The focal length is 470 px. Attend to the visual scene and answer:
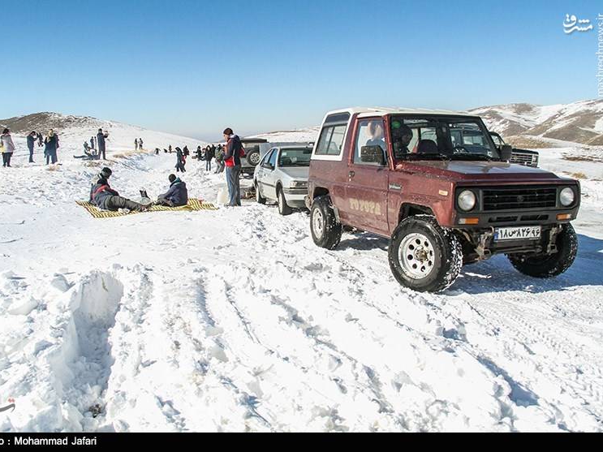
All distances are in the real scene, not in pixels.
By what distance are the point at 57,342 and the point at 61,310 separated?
0.66m

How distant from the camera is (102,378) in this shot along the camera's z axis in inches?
131

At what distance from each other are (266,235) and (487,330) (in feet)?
15.2

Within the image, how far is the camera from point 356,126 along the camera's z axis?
6.54 metres

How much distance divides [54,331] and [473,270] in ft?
15.7

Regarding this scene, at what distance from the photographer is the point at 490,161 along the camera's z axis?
5.80 m

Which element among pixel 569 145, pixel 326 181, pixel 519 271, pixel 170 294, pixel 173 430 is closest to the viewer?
pixel 173 430

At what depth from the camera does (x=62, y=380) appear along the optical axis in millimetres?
3168

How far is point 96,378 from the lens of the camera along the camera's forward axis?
332cm

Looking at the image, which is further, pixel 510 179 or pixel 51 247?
pixel 51 247

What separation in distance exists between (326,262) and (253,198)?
874 cm

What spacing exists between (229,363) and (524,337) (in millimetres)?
2458

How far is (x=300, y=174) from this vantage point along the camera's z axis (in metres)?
10.6

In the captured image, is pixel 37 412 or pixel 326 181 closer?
pixel 37 412

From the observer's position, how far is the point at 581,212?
1192cm

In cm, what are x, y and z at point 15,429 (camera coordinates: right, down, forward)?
(-156, 111, 257)

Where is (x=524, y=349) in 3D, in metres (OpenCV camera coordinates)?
(1.75, 0.97, 3.73)

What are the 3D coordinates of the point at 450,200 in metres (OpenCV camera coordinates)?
(1.46, -0.26, 4.65)

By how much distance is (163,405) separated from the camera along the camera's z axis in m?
2.88

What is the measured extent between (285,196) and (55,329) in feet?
23.2

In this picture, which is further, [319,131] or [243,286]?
[319,131]

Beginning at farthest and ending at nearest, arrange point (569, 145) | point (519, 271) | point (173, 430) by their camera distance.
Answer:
1. point (569, 145)
2. point (519, 271)
3. point (173, 430)

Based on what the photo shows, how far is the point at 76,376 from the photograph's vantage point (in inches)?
130
